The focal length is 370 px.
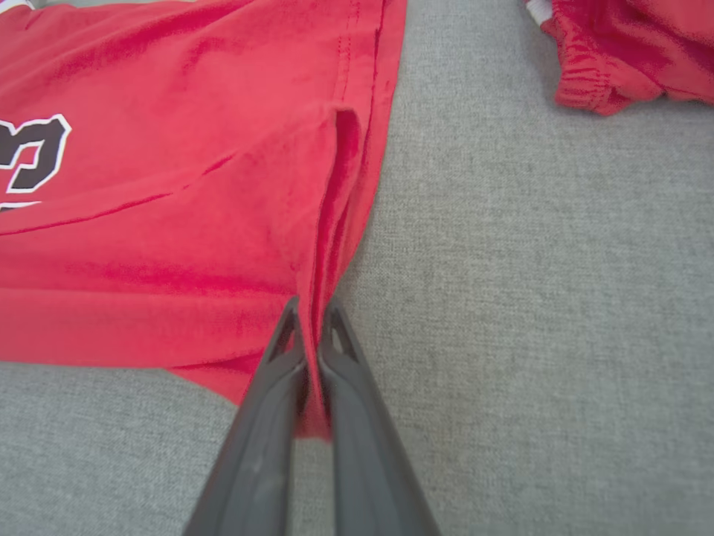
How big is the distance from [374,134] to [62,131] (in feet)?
0.491

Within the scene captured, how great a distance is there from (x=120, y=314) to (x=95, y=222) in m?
0.041

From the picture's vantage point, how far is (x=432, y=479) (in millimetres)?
106

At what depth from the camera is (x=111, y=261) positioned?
0.131 metres

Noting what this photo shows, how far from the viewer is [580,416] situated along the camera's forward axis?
0.111 m

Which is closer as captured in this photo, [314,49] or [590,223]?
[590,223]

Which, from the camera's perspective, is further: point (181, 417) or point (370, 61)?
point (370, 61)

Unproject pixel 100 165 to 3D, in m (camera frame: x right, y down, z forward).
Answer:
(-0.114, -0.046, 0.152)

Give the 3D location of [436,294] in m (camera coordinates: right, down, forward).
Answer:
(0.027, 0.009, 0.126)

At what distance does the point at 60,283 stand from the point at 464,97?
0.183m

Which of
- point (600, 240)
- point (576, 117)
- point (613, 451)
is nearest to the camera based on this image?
point (613, 451)

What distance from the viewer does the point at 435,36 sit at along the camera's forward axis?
0.184 meters

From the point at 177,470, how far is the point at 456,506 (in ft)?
0.274

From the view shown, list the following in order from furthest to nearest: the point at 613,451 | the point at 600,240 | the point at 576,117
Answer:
the point at 576,117
the point at 600,240
the point at 613,451

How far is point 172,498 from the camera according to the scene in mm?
106

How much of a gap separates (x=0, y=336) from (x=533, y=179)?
0.212 metres

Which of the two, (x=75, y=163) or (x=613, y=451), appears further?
(x=75, y=163)

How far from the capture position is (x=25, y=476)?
0.363 ft

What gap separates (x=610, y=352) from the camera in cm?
11.7

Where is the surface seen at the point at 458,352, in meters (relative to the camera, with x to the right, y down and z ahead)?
(0.032, 0.027, 0.119)

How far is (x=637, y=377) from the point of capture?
0.113 metres

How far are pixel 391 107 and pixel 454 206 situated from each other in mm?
56

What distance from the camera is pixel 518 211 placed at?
13.6 centimetres
